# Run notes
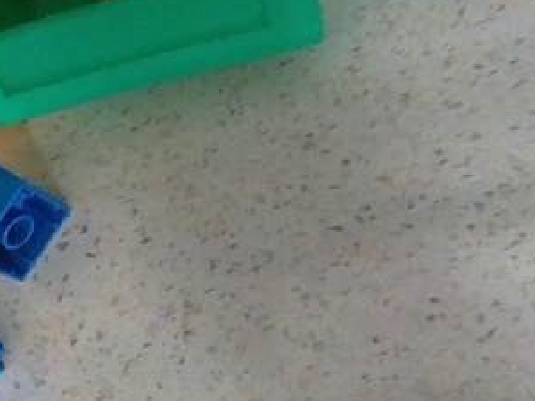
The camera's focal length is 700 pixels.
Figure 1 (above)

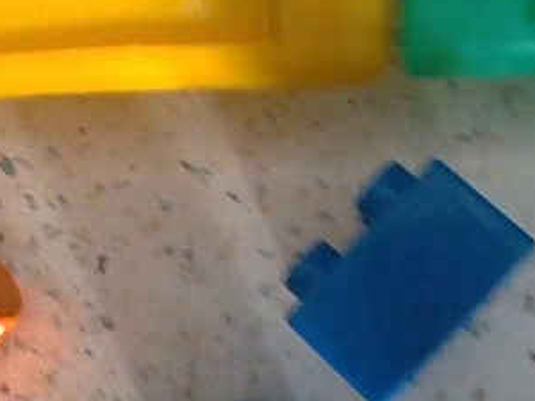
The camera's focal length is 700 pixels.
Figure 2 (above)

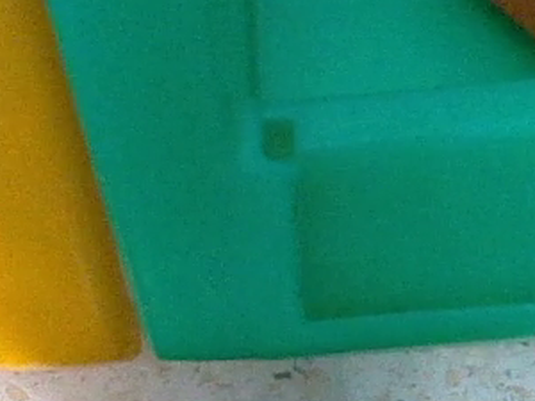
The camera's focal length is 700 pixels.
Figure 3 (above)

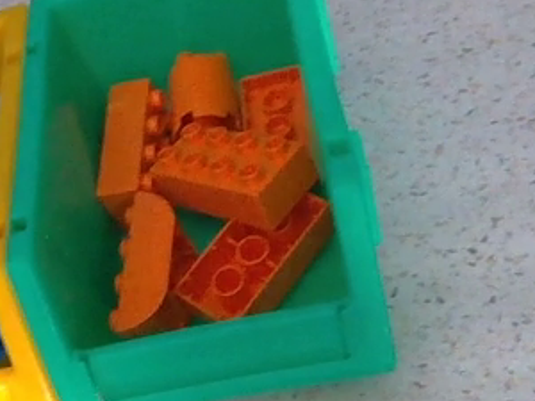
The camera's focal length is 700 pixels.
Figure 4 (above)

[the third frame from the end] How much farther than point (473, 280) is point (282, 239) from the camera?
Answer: I'd say 3.7 cm.
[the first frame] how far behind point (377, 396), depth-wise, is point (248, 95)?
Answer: 4.0 cm more distance.
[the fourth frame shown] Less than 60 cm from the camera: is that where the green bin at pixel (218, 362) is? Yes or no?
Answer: Yes.
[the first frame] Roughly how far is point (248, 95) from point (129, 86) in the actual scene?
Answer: It comes to 4.4 cm.
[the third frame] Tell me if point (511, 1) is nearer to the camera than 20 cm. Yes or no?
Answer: Yes.
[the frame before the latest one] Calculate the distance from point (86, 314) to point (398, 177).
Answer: 3.0 cm
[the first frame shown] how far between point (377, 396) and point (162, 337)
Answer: ~7.2 cm
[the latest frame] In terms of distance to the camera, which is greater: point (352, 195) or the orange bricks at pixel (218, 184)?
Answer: The orange bricks at pixel (218, 184) sits farther back.
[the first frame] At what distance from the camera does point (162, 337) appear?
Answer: I'd estimate 22.8 cm.
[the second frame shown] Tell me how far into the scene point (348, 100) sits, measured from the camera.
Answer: Depth: 13.3 cm.
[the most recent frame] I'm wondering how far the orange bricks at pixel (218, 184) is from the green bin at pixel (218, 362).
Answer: About 7.2 cm.
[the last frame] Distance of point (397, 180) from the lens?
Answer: Depth: 30.6 cm.
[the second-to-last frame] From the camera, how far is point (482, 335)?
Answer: The depth is 6.4 cm.
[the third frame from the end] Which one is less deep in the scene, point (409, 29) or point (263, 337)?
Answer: Point (409, 29) is closest.
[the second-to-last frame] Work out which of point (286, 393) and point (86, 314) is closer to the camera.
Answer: It looks like point (86, 314) is nearer.
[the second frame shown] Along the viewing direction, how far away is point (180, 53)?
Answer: Looks like 10.2 cm.
